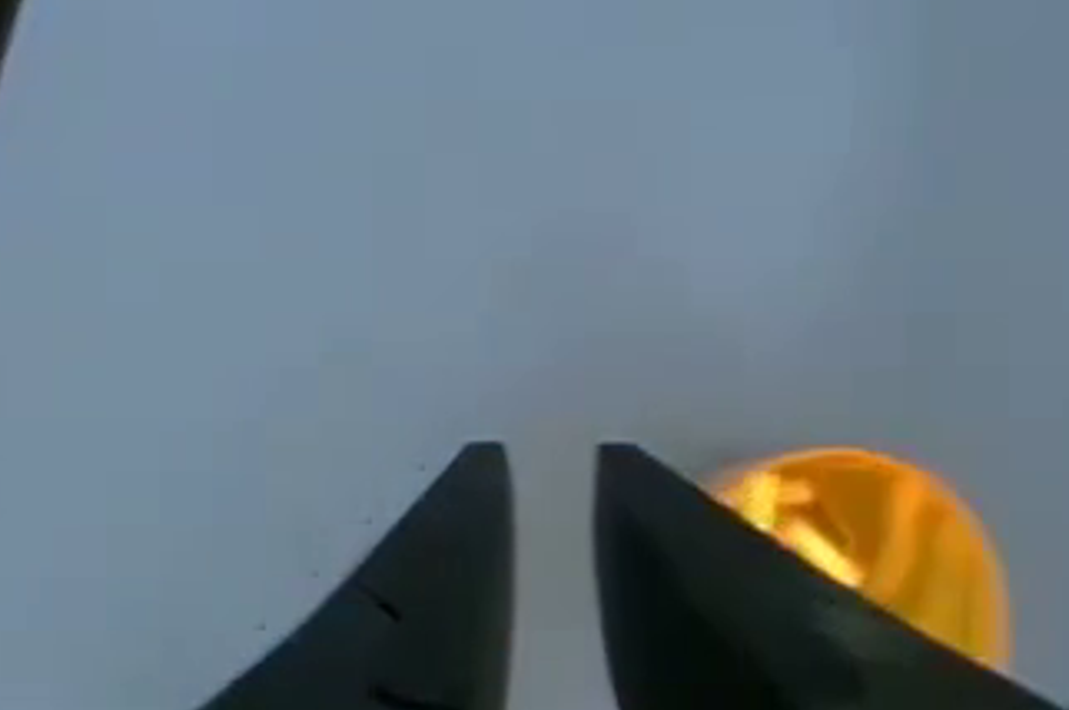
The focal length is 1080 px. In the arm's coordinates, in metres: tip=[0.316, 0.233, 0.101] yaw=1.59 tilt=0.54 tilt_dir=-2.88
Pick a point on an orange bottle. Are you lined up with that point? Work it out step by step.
Orange bottle: at (871, 545)
Going straight down, the gripper lands at: (603, 496)
Offset right in the picture ≈ 0.049 m
Offset up in the picture ≈ -0.009 m
Picture right, in the arm's axes = (cos(yaw), sin(yaw)) = (cos(1.59), sin(1.59)) = (-0.019, 1.000)
Picture up, in the arm's axes = (-sin(yaw), cos(yaw)) = (-1.000, -0.019)
Move = offset right × picture right + offset up × picture up = 0.049 × (-0.019, 1.000) + (-0.009) × (-1.000, -0.019) = (0.008, 0.049) m
Target = tip + move = (0.316, 0.233) + (0.008, 0.049) = (0.324, 0.282) m
Distance to move = √(0.008² + 0.049²) = 0.050 m
Lined up (within 0.02 m)? 0.050 ≥ 0.02, so no
